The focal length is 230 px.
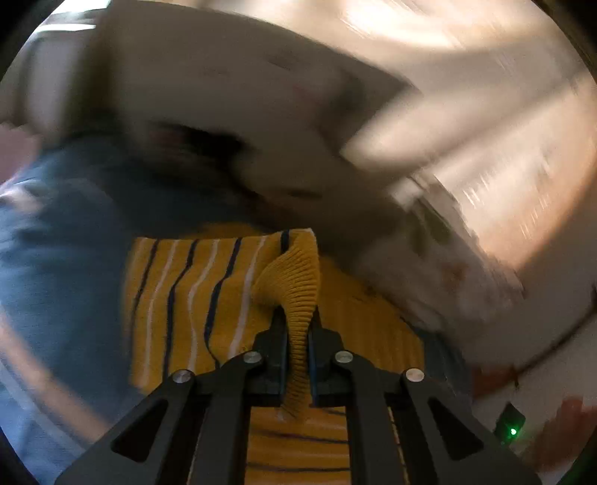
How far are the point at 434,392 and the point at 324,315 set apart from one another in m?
0.268

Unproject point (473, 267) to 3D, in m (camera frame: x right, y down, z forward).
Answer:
(0.358, 0.033, 0.365)

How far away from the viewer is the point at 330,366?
77 millimetres

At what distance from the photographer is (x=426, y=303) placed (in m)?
0.454

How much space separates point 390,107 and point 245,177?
7.52 inches

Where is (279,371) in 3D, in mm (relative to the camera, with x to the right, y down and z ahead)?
(-6, 43, 74)

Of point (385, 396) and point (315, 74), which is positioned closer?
point (385, 396)

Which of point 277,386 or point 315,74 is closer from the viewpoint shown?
point 277,386

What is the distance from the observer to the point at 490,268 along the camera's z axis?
381 millimetres

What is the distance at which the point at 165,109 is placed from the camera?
0.654 ft

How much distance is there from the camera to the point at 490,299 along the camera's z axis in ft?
1.381

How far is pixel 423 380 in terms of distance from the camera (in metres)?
0.061

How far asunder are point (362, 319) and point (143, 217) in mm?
359

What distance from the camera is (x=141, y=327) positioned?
0.541 feet

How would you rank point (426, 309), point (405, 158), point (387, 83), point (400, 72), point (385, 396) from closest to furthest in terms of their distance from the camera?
1. point (385, 396)
2. point (387, 83)
3. point (400, 72)
4. point (405, 158)
5. point (426, 309)

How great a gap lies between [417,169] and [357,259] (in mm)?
208

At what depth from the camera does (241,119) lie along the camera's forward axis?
20.6 centimetres
